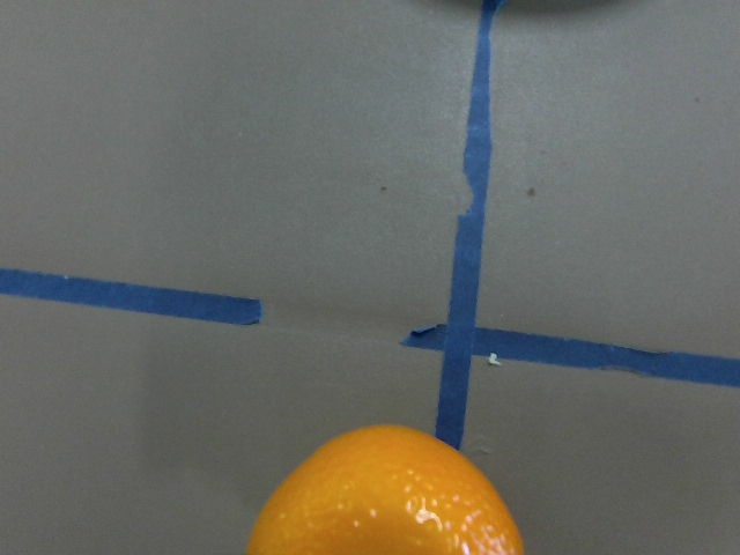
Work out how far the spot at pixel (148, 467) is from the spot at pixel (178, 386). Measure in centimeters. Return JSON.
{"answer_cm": 2.9}
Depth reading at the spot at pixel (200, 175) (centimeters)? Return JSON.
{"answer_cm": 20.3}
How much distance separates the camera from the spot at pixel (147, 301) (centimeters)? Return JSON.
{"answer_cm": 19.6}
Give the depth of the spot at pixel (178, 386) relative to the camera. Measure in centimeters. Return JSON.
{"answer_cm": 19.1}
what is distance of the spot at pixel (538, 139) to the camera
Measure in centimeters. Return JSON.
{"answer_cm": 20.1}
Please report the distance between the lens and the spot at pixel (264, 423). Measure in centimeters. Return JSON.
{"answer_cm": 18.8}
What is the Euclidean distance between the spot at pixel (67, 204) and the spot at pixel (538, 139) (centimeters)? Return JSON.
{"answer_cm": 18.0}
